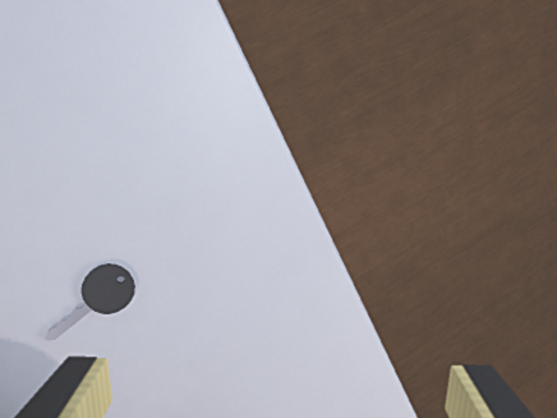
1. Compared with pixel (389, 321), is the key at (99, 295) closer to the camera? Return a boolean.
true
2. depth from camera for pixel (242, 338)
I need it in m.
0.276 metres
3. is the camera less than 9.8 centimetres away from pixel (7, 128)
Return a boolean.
false
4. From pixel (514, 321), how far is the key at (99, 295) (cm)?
144.9 centimetres
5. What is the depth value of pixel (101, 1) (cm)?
23.0 centimetres
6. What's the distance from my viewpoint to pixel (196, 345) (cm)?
26.8 centimetres
